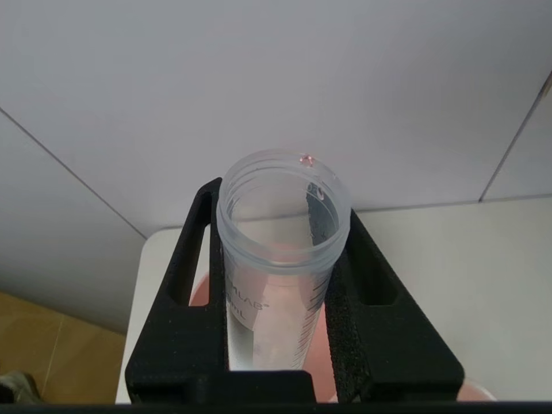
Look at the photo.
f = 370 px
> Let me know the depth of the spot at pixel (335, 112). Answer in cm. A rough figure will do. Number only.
29
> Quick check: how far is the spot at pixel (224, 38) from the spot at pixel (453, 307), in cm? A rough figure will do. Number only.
31
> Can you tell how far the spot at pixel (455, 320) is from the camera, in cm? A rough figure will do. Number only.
36
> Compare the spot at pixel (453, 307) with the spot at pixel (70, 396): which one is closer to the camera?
spot at pixel (453, 307)
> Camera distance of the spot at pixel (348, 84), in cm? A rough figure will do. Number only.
26
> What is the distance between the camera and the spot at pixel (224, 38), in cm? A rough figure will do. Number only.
23
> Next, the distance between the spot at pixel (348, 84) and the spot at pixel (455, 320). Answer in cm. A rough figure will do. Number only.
24
